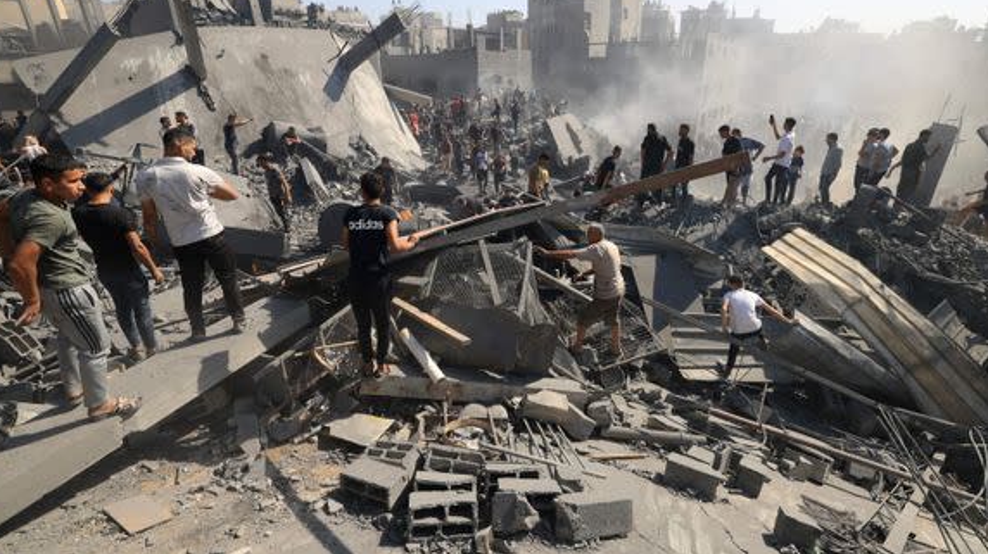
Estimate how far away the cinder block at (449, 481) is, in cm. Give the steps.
Edge pixels: (413, 480), (477, 480)
Real span ≈ 39.6 cm
Span in pixels = 477 - 413 = 64 px
Focal length ≈ 510 px
Depth = focal length · real span / span in pixels = 510 · 39.6 / 64 = 315.6 cm
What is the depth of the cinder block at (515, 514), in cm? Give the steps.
Edge pixels: (490, 516), (539, 516)
Real span ≈ 28.7 cm
Span in pixels = 539 - 490 = 49 px
Depth = focal length · real span / span in pixels = 510 · 28.7 / 49 = 298.7 cm
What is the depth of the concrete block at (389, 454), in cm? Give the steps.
Edge pixels: (367, 449), (418, 463)
Real span ≈ 35.0 cm
Span in pixels = √((418 - 367)² + (463 - 449)²) = 53 px
Depth = focal length · real span / span in pixels = 510 · 35.0 / 53 = 336.8 cm
